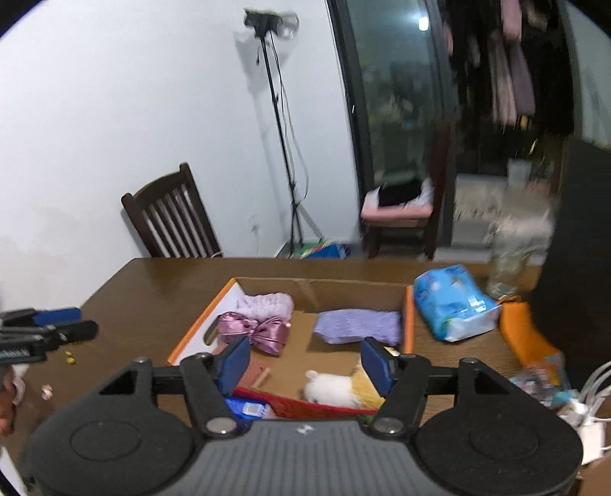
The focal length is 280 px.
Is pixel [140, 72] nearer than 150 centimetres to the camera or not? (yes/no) yes
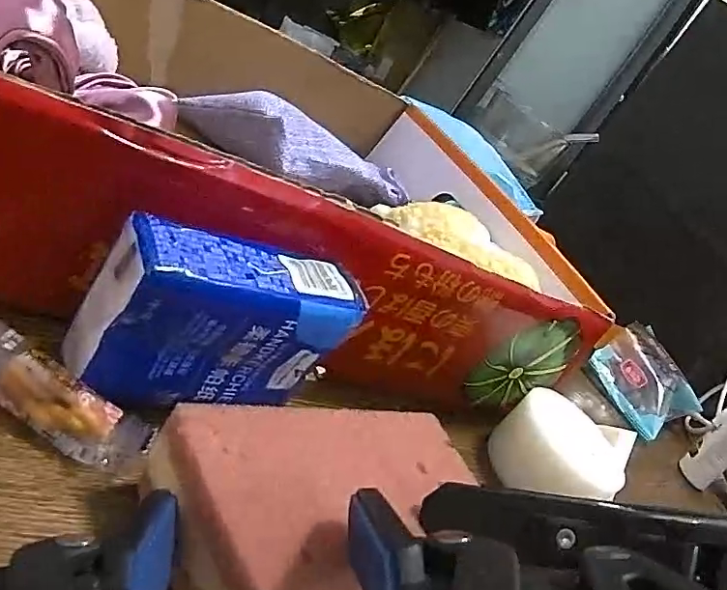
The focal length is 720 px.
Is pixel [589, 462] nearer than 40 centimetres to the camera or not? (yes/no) yes
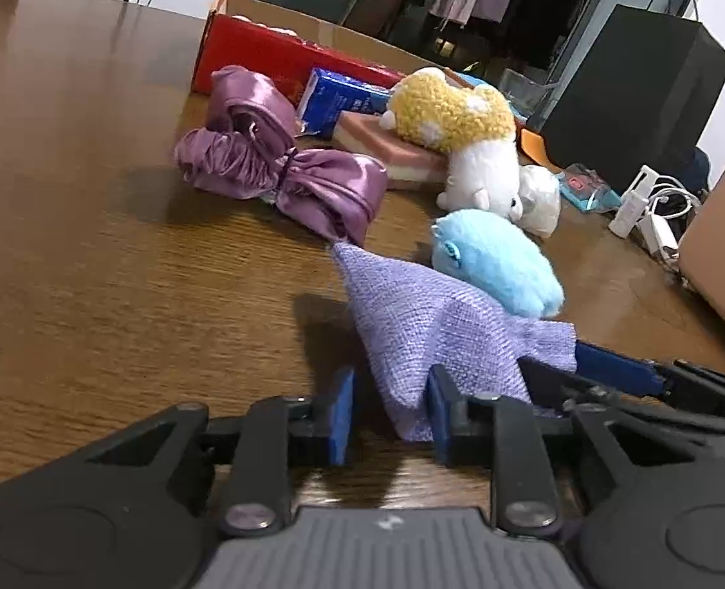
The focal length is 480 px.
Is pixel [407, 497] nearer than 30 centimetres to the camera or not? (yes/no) yes
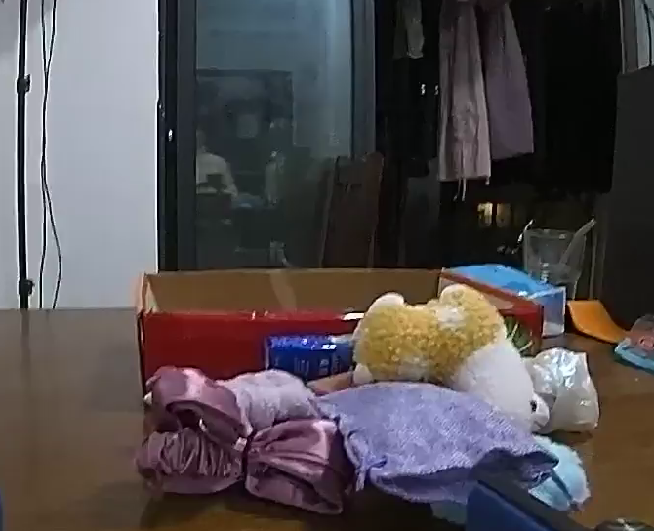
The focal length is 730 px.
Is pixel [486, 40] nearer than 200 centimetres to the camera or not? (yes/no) no
